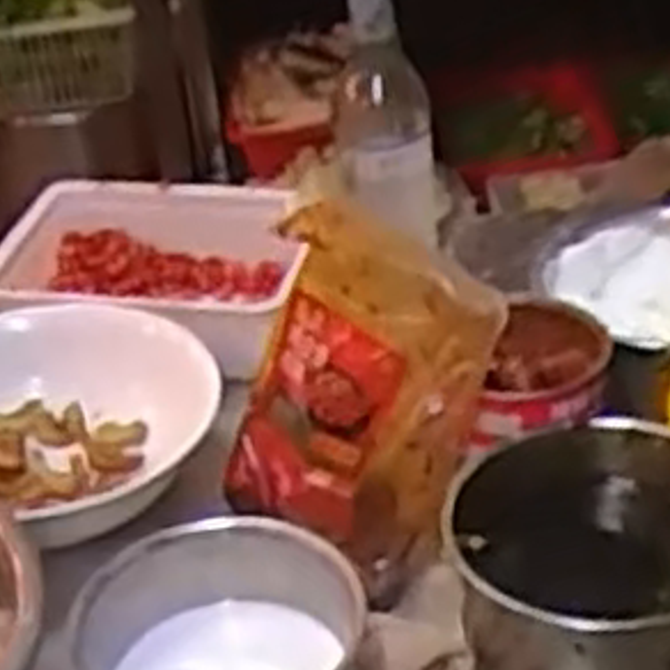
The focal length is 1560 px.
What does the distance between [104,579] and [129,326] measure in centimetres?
23.6

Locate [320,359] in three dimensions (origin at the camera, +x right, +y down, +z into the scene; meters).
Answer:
(-0.008, 0.013, 0.849)

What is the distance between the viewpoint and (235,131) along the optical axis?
221.3cm

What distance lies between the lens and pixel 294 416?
0.87 meters

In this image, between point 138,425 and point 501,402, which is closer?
point 501,402

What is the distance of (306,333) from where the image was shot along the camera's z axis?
2.811 ft

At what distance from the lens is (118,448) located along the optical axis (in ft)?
3.10

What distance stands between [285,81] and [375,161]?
111.7cm

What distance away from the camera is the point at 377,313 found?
0.83 meters

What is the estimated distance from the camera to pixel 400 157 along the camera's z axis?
1035 mm

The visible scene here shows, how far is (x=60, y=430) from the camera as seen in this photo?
3.169ft

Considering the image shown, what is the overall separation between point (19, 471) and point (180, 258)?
0.812 ft

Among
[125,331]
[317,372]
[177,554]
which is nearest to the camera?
[177,554]

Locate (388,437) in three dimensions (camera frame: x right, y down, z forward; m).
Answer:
(0.028, 0.054, 0.813)

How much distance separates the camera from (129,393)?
3.178ft

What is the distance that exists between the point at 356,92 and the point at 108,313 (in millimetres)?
215

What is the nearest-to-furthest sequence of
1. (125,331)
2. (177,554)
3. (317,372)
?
(177,554), (317,372), (125,331)

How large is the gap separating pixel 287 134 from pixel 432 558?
1.36 metres

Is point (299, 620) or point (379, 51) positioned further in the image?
point (379, 51)

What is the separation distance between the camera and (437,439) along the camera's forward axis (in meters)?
0.80

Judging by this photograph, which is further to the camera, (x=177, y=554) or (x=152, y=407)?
(x=152, y=407)

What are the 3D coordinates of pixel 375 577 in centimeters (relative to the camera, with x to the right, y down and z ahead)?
(2.1, 12.9, 82.8)

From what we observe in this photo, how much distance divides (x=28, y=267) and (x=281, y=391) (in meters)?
0.32
